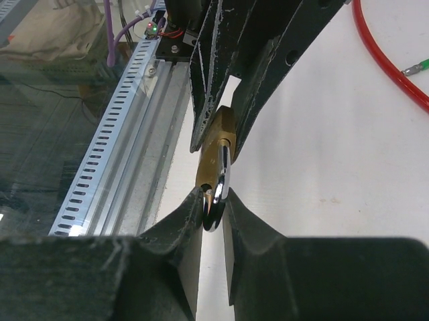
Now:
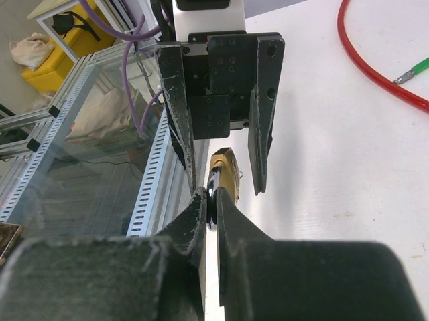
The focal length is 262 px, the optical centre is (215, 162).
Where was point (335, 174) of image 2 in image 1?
[327, 156]
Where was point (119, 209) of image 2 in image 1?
[67, 150]
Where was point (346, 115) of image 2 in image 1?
[348, 96]
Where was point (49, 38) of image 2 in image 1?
out of view
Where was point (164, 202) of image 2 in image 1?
[126, 151]
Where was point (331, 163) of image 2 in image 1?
[325, 144]
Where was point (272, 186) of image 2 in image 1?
[257, 156]
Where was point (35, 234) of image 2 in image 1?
out of view
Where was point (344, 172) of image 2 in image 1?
[336, 156]
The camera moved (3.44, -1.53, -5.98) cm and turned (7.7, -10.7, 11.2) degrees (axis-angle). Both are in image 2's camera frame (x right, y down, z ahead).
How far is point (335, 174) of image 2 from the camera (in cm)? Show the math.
In image 1: (327, 156)
Lens distortion: small
Without the rotation = (327, 156) rotated by (-7.7, 10.7, -11.2) degrees = (390, 163)
Shift in x = 390 - 335 = 55 px
Pixels from centre = 390 - 215 = 175 px
Depth = (focal length × move right - pixels from centre × move ahead) / shift = (262 × 3.44 - 175 × (-5.98)) / 55 = (901.28 - (-1046.5)) / 55 = 1947.78 / 55 = 35.4 cm
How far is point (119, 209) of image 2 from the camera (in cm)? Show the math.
In image 1: (67, 150)
Lens distortion: small
Without the rotation = (67, 150) rotated by (-7.7, 10.7, -11.2) degrees = (128, 207)
Shift in x = 128 - 119 = 9 px, too small to triangulate
Depth ≈ 45.9 cm
